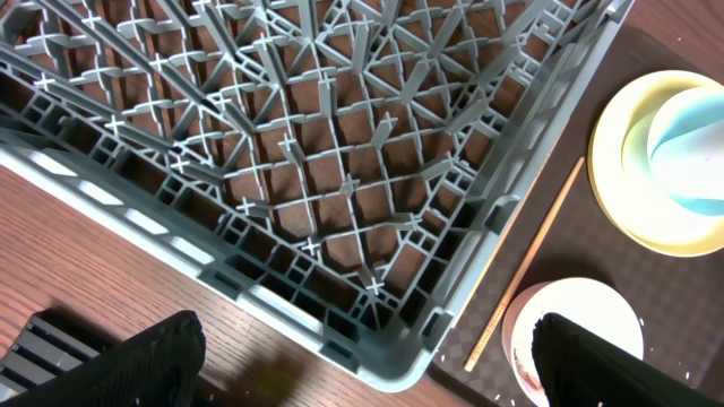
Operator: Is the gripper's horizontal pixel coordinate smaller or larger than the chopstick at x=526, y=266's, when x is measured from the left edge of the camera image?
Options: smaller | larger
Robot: smaller
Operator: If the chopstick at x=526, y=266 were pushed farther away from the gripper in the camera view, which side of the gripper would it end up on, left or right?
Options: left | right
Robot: right
